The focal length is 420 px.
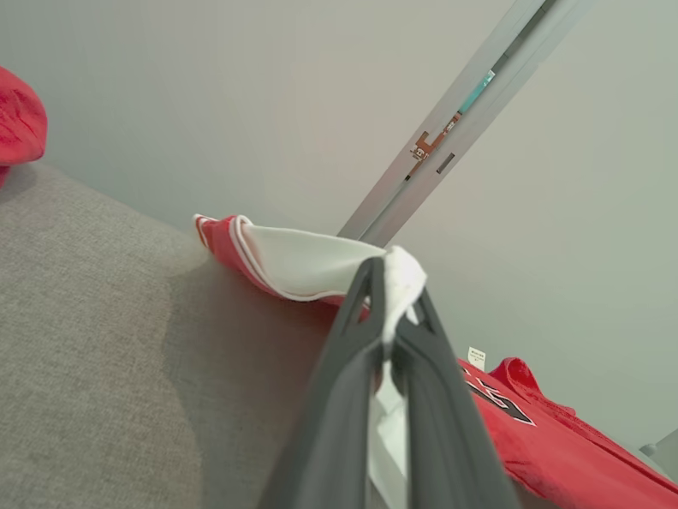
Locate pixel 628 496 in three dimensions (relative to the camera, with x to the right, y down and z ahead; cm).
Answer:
(18.4, 15.5, 24.7)

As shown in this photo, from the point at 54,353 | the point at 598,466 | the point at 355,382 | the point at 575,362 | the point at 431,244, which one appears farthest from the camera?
the point at 575,362

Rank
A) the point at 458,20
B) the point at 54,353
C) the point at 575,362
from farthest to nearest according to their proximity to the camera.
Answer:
the point at 575,362 → the point at 458,20 → the point at 54,353

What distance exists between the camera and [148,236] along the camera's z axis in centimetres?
28.7

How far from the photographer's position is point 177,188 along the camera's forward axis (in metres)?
0.59

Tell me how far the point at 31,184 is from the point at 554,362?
87.5 cm

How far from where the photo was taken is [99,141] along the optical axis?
0.55 m

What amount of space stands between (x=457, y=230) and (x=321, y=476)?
0.63 metres

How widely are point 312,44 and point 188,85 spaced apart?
16.1cm

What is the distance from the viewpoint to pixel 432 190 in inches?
24.14

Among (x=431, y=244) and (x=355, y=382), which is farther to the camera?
(x=431, y=244)

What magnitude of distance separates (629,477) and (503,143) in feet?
1.46

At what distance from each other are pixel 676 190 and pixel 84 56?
2.864 feet

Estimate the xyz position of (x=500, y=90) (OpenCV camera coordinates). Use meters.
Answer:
(0.218, -0.223, 0.542)

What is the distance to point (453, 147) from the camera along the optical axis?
0.58m

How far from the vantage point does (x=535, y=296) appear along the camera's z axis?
28.60 inches

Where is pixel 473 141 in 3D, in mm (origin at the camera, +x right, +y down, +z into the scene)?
(192, -161, 577)

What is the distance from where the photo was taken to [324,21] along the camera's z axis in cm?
49.2

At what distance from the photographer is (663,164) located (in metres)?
0.61

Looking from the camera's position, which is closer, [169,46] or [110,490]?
[110,490]

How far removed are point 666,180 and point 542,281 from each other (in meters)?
0.25

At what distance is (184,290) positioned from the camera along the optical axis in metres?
0.26

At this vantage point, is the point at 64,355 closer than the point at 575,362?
Yes
